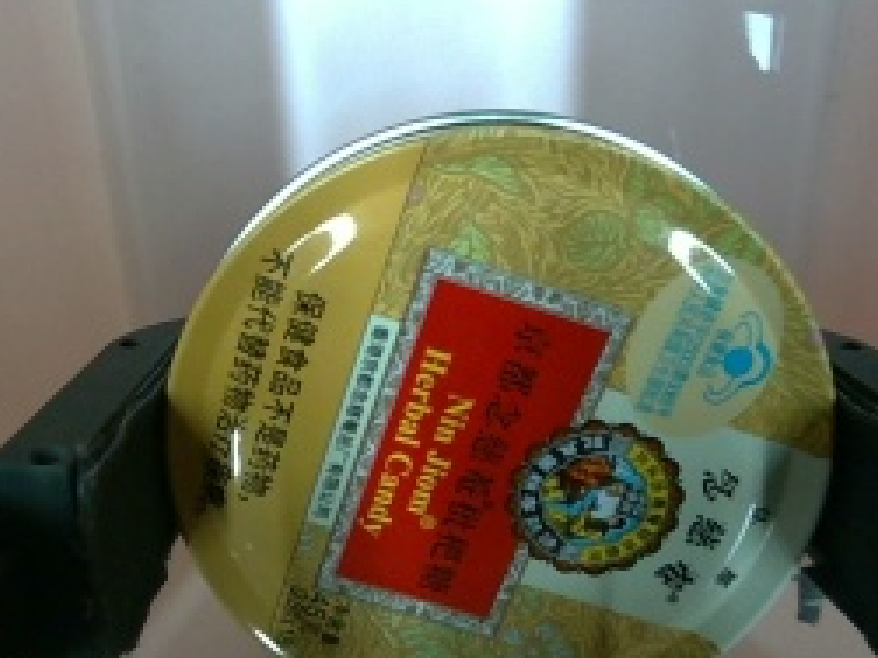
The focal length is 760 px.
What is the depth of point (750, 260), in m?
0.066
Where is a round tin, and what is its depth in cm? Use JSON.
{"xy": [498, 390], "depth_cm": 6.8}
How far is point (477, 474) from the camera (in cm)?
7.1
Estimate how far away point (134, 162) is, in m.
0.151
